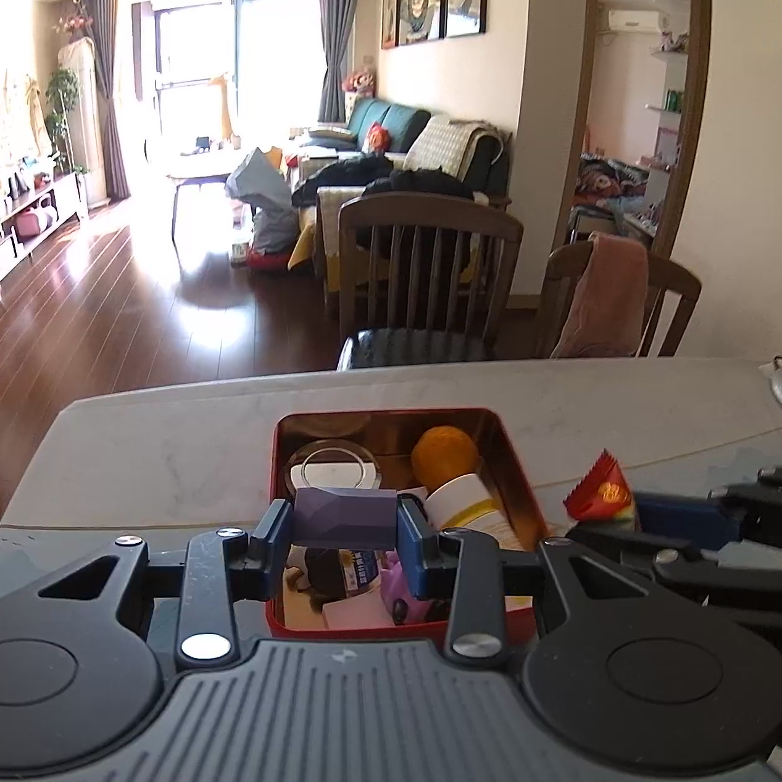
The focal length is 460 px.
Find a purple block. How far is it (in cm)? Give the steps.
Position in the image: (328, 516)
Opposite edges: (343, 548), (345, 488)
Span in pixels = sqrt((345 - 343)**2 + (548 - 488)**2) = 60 px
Physical span ~ 2.0 cm
Distance from the camera = focal length * physical span / span in pixels = 460 * 2.0 / 60 = 15.3 cm
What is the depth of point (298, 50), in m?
3.527
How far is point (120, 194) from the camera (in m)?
3.877
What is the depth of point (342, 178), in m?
2.047
